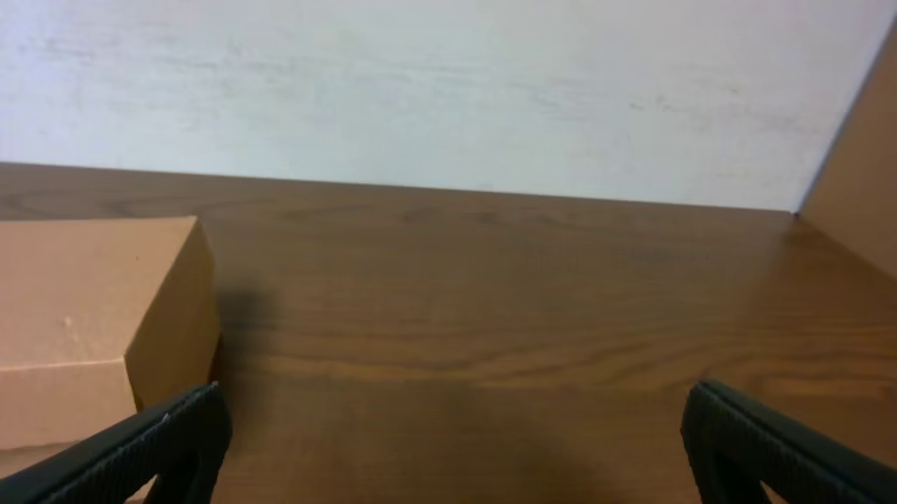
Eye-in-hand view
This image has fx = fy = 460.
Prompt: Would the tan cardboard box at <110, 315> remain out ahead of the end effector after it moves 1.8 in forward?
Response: Yes

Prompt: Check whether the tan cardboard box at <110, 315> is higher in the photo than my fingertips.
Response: Yes

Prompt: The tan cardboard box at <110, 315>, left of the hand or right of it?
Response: Left

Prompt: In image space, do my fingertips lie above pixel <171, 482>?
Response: Yes

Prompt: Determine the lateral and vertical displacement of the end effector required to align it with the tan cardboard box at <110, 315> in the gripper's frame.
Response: Left by 6.0 in, then down by 1.6 in

